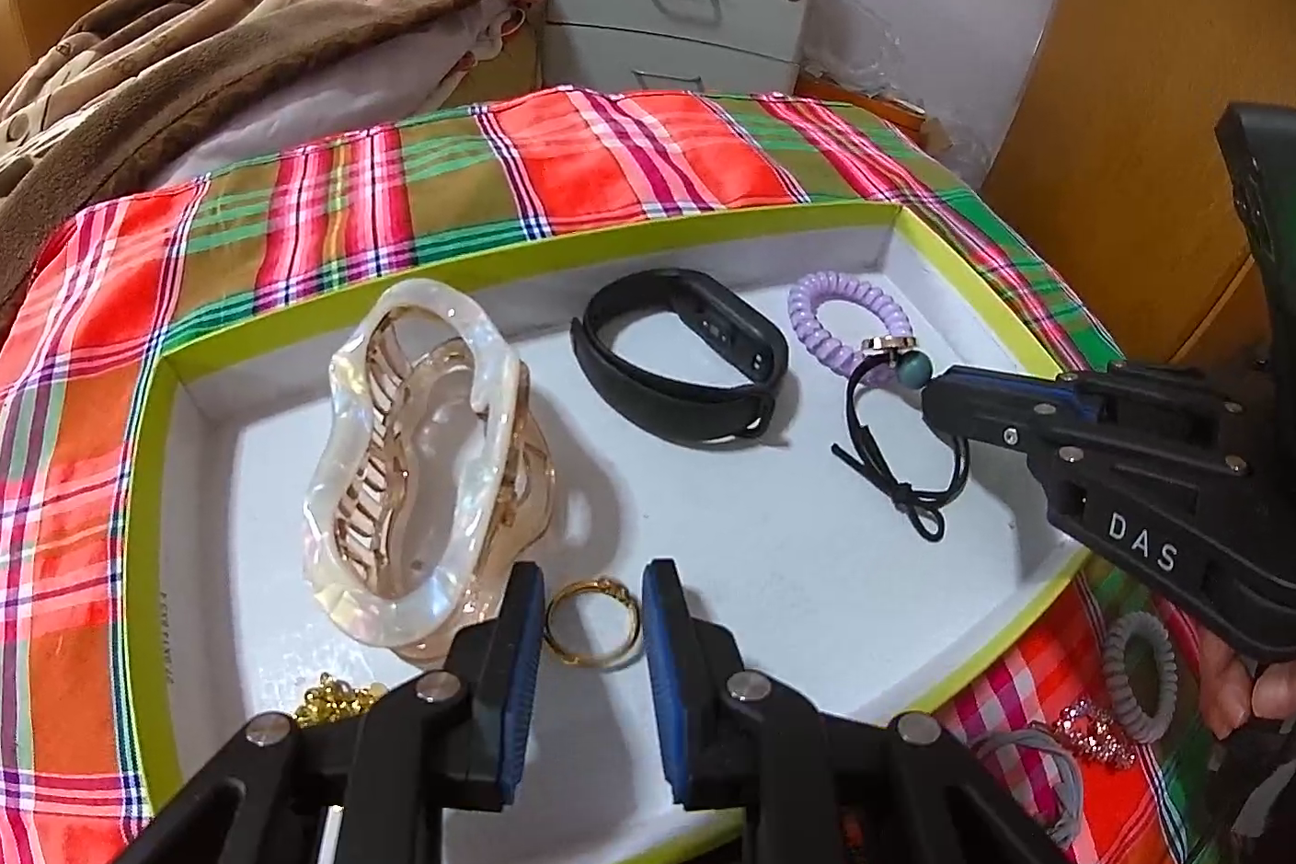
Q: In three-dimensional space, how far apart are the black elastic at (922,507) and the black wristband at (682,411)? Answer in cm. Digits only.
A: 8.2
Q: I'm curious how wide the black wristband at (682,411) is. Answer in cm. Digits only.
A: 6.7
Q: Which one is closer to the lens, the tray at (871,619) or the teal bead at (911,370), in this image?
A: tray
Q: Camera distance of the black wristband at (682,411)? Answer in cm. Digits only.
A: 15.3
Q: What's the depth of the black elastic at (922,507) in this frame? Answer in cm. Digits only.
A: 15.1
